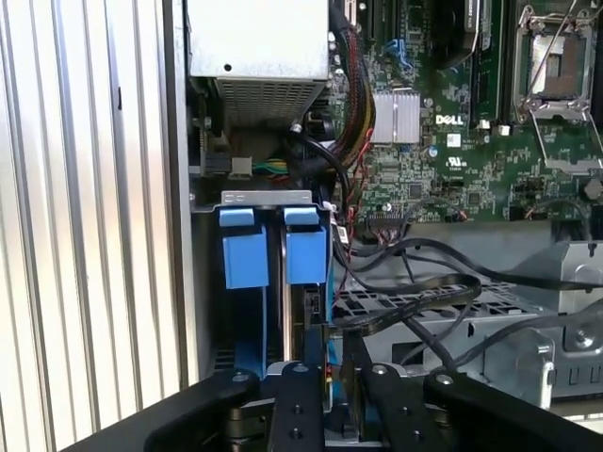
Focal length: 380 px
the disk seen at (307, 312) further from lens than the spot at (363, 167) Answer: nope
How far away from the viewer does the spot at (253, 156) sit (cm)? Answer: 30.9 cm
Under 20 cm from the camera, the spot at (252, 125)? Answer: nope
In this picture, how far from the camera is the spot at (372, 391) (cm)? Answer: 9.6 cm
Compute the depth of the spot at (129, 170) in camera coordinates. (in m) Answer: 0.311 m
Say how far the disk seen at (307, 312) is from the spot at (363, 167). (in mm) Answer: 167 mm
